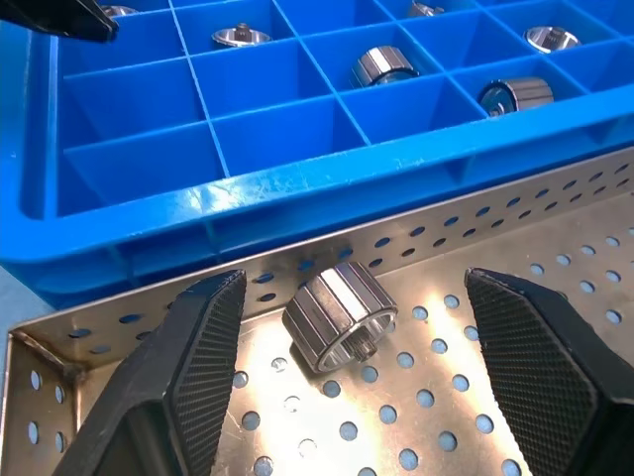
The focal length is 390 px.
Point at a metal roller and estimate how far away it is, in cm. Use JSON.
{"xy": [338, 316], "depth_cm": 13.0}
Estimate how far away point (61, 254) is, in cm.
10.2
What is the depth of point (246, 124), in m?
0.167
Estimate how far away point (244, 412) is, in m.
0.142
